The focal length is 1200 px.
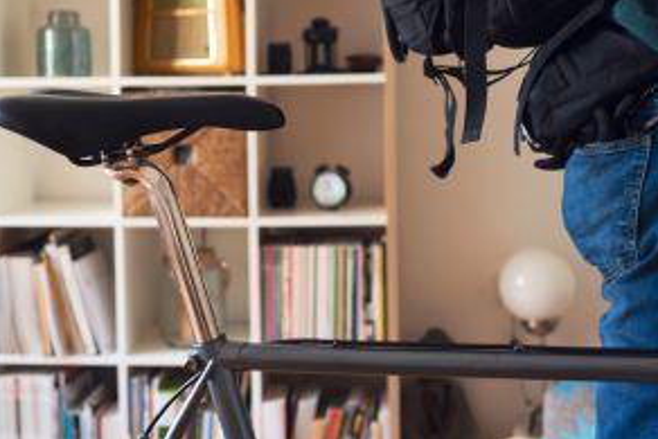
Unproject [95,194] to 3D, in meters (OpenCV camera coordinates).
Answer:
(-0.62, -0.07, 3.19)

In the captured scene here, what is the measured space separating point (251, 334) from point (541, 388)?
2.60 feet

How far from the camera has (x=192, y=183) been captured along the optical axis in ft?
9.08

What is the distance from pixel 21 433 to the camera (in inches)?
113

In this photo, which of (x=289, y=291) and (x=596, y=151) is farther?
(x=289, y=291)

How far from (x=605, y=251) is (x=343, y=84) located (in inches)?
73.9

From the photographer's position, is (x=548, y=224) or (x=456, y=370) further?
(x=548, y=224)

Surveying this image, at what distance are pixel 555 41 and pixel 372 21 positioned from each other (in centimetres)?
204

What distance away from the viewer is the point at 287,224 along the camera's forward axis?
9.01 ft

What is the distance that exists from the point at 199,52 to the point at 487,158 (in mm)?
815

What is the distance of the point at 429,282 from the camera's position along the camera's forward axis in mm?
3165

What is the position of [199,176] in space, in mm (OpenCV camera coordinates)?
(-298, -99, 2764)

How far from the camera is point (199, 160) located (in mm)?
2760

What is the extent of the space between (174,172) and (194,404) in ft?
5.73

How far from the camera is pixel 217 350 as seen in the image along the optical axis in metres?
1.04

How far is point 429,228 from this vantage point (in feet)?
10.3

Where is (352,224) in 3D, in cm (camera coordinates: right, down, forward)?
(5, 1, 276)

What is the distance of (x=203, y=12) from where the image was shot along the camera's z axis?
282 centimetres

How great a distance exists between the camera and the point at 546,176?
3122 millimetres

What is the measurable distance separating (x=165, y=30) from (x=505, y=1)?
1898mm

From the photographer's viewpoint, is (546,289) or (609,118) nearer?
(609,118)
